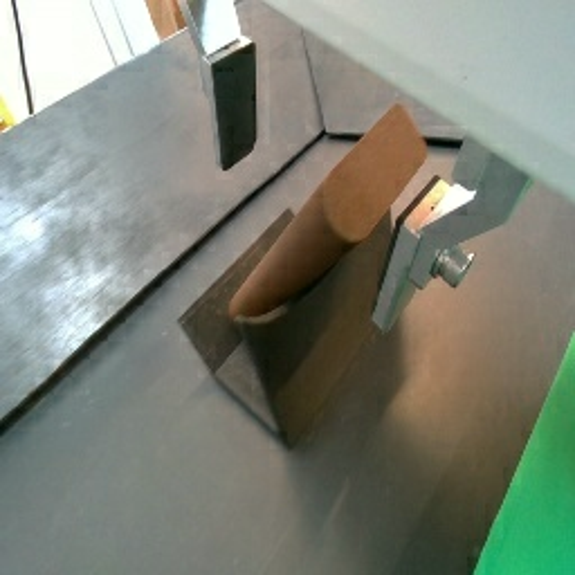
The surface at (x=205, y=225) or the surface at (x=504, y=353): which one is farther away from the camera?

Probably the surface at (x=205, y=225).

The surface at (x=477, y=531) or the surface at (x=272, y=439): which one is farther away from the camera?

Probably the surface at (x=272, y=439).

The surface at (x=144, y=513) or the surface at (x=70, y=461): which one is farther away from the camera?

Probably the surface at (x=70, y=461).

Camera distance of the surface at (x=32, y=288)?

13.0 inches.

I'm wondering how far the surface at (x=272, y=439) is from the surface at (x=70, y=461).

The distance is about 6.2 inches.

